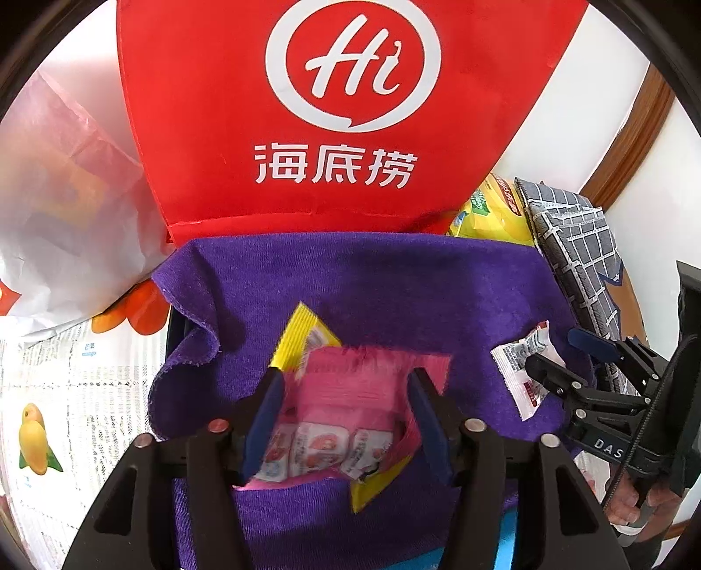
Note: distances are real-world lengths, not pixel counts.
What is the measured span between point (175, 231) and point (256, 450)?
15.4 cm

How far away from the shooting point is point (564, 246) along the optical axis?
0.210 metres

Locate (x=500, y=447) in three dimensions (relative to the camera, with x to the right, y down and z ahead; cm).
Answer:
(4.2, 3.9, 5.7)

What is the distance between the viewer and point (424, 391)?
88mm

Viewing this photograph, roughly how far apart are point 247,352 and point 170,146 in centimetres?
13.4

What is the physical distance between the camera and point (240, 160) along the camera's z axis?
0.124 m

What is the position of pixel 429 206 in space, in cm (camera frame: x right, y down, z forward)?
(6.1, -7.2, 18.1)

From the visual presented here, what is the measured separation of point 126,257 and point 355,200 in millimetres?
169

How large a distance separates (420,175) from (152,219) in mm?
198

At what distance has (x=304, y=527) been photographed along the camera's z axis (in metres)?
0.115

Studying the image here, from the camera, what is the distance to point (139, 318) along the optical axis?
6.31 inches

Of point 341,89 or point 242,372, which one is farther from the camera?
point 242,372

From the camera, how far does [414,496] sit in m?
0.135

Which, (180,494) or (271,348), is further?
(271,348)

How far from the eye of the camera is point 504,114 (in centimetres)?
11.1

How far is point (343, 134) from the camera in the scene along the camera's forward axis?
0.404ft

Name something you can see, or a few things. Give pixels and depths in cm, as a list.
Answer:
- pink packet (333, 421): 9.7 cm
